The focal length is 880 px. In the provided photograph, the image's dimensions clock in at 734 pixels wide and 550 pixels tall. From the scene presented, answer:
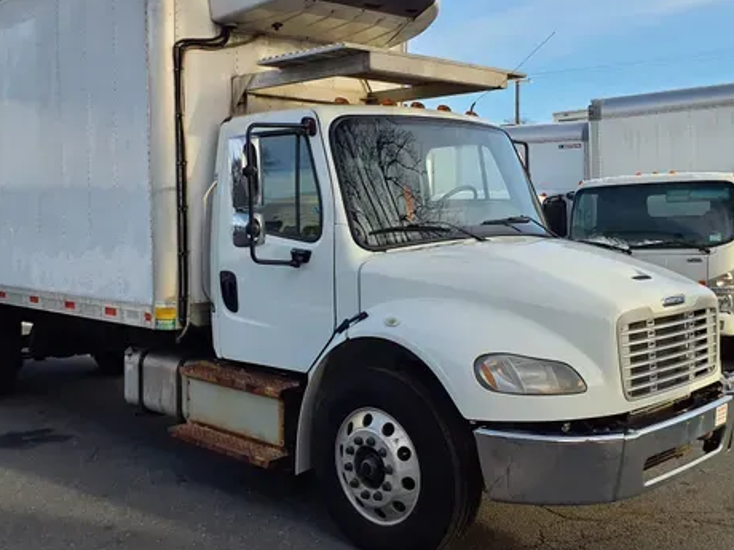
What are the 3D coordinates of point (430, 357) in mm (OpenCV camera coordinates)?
(301, 398, 4325)

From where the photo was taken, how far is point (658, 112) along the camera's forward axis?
1202 centimetres

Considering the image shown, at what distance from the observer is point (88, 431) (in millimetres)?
7468

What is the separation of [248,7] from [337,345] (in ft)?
7.76

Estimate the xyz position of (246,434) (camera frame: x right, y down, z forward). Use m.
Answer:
(-0.74, 0.98, 5.43)

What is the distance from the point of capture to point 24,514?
5374 millimetres

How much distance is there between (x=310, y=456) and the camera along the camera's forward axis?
16.7 ft

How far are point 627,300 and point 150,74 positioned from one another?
3294mm

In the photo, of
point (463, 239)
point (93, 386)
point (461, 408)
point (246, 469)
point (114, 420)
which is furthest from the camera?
point (93, 386)

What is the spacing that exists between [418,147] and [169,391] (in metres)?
2.41

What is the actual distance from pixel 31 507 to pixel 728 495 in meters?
4.39

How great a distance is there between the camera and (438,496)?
435cm

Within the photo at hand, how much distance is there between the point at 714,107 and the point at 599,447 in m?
8.78

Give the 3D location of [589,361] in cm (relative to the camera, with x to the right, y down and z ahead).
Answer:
(101, 39, 416)

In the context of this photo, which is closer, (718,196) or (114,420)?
(114,420)

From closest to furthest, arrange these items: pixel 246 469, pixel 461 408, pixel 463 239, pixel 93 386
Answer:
pixel 461 408 → pixel 463 239 → pixel 246 469 → pixel 93 386

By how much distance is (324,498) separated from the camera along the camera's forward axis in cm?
499

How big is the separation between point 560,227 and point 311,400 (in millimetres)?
2455

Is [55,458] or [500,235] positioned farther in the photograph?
[55,458]

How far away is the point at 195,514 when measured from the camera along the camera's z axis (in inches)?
213

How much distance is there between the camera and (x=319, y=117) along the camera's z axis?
505cm

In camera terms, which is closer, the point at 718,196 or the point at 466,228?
the point at 466,228

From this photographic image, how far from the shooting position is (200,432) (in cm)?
571
